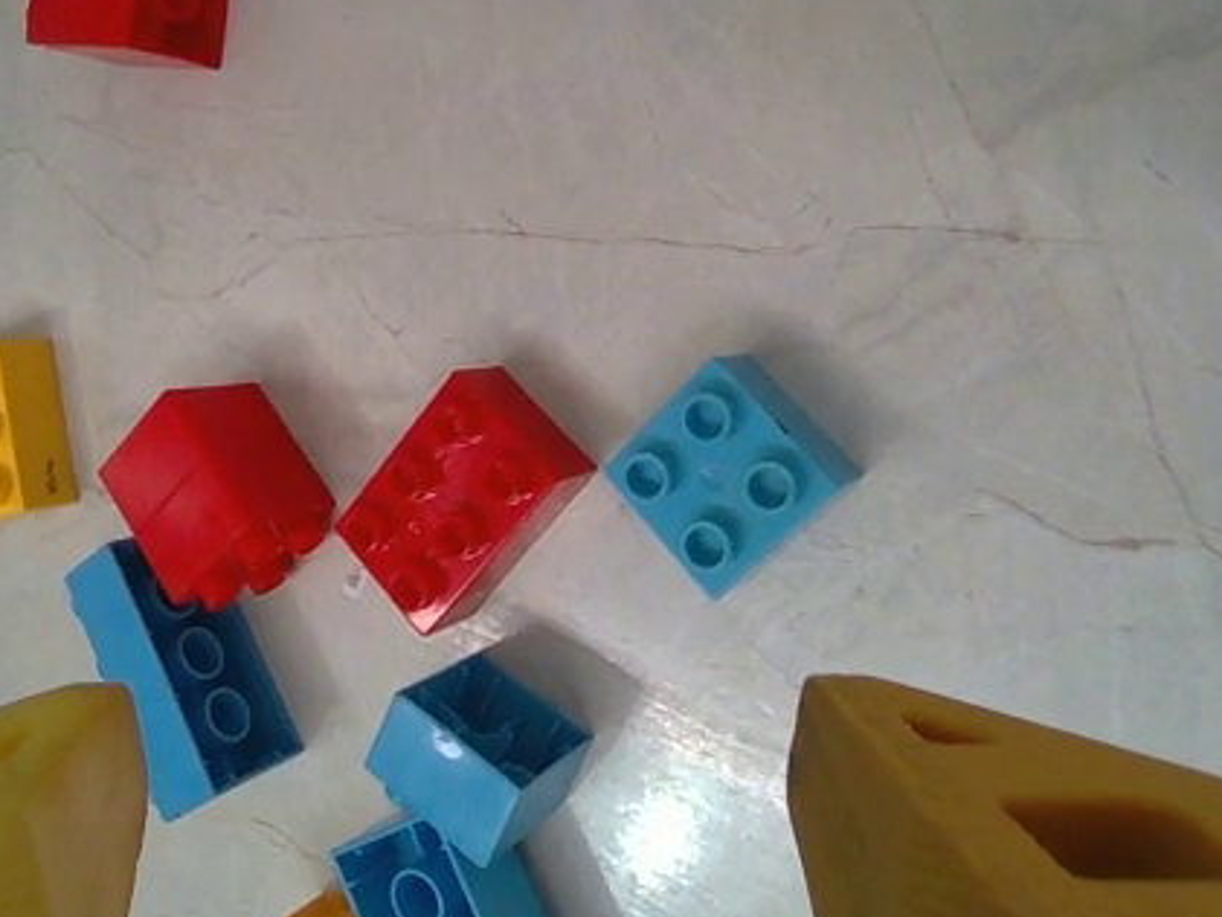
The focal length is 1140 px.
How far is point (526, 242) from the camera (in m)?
0.246
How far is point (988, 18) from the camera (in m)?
0.197
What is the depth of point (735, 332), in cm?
22.2
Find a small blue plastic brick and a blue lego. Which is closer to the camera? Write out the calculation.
Small blue plastic brick: at (190, 665), depth ≈ 27.4 cm
Blue lego: at (474, 753), depth ≈ 21.8 cm
Comparison: 21.8 < 27.4
Closer to the camera: blue lego
